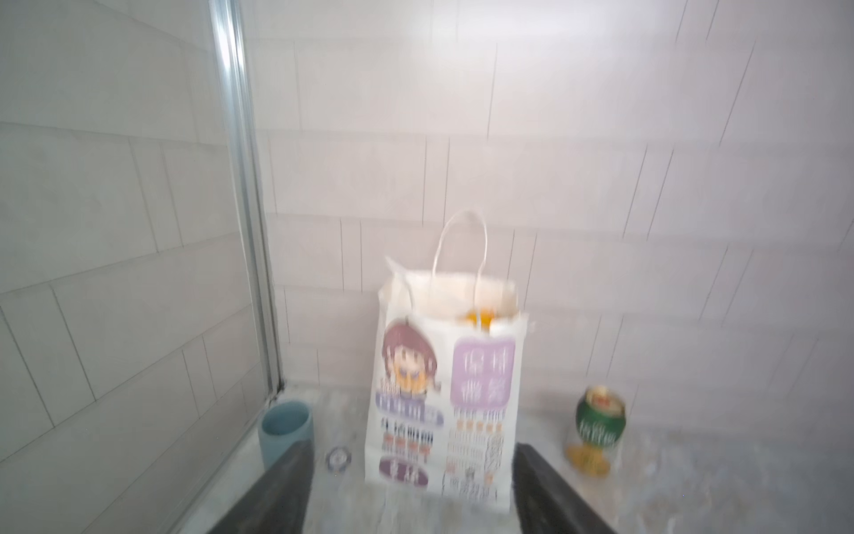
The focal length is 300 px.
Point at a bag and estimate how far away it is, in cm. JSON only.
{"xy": [440, 442], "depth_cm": 38.0}
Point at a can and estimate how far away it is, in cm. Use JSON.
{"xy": [600, 410], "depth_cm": 43.7}
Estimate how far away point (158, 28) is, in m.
0.355
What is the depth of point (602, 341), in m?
0.563
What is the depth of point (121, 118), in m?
0.320
